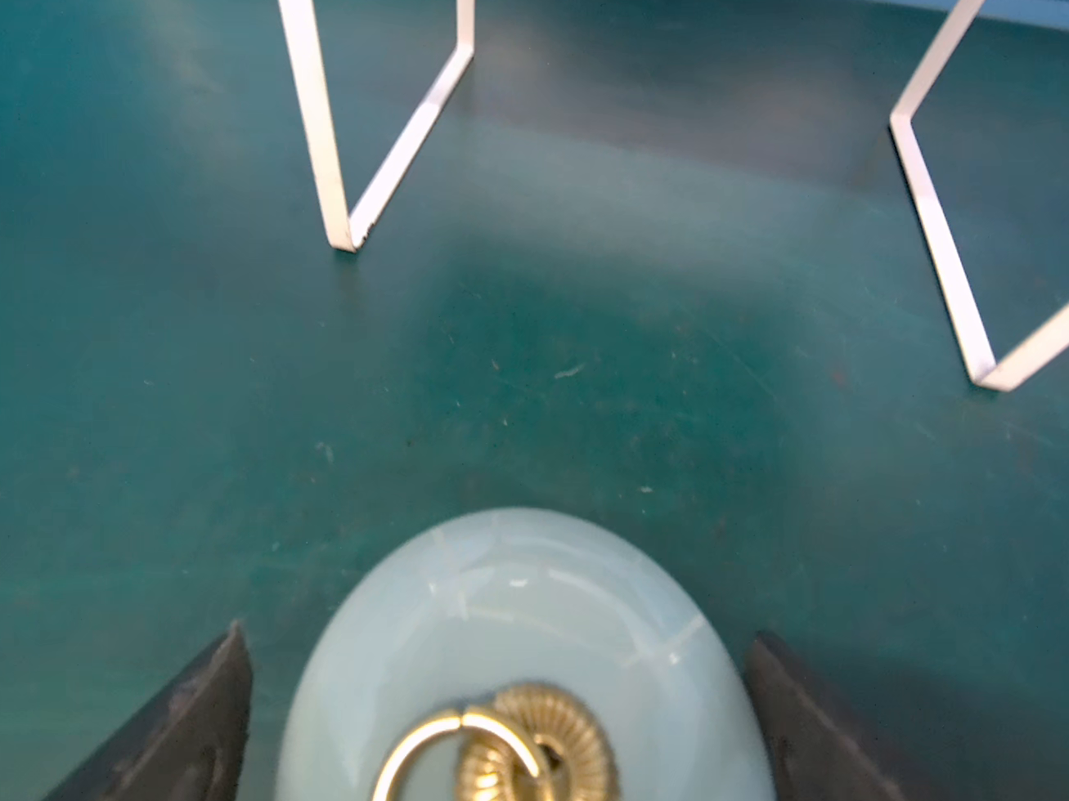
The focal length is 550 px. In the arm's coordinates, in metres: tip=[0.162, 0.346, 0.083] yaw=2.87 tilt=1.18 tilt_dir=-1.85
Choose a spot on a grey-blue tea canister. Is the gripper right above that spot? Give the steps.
Grey-blue tea canister: at (516, 621)
Going straight down, the gripper lands at: (487, 681)
Error right in the picture ≈ 0.004 m
Error up in the picture ≈ 0.003 m
Picture right, in the arm's axes = (cos(yaw), sin(yaw)) = (cos(2.87), sin(2.87)) = (-0.963, 0.268)
Picture up, in the arm's axes = (-sin(yaw), cos(yaw)) = (-0.268, -0.963)
Move = error right · picture right + error up · picture up = 0.004 · (-0.963, 0.268) + 0.003 · (-0.268, -0.963) = (-0.005, -0.002) m
New position = tip + move = (0.162, 0.346) + (-0.005, -0.002) = (0.157, 0.344) m
Distance to move = √((-0.005)² + (-0.002)²) = 0.005 m
Lined up (within 0.02 m)? 0.005 < 0.02, so yes
